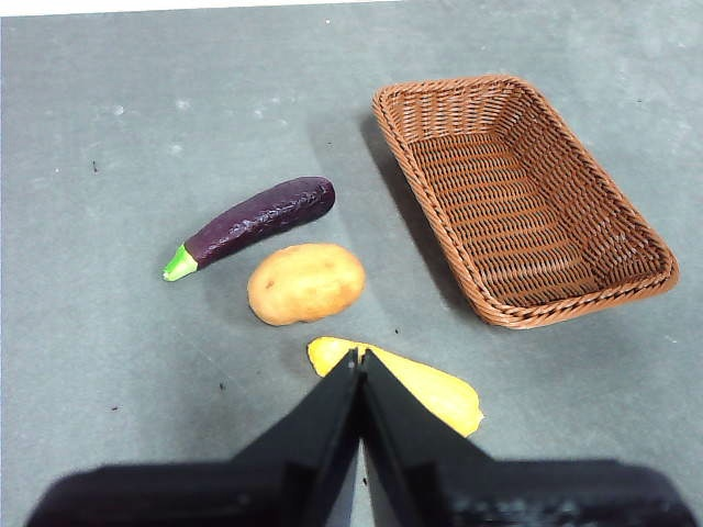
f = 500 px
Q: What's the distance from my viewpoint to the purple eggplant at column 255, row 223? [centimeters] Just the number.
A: 43.5
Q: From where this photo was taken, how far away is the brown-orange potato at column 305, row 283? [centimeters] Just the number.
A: 37.9
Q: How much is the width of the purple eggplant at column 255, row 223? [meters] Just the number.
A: 0.037
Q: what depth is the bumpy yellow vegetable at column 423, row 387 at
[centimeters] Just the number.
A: 35.2
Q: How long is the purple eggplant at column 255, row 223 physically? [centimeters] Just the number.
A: 15.8
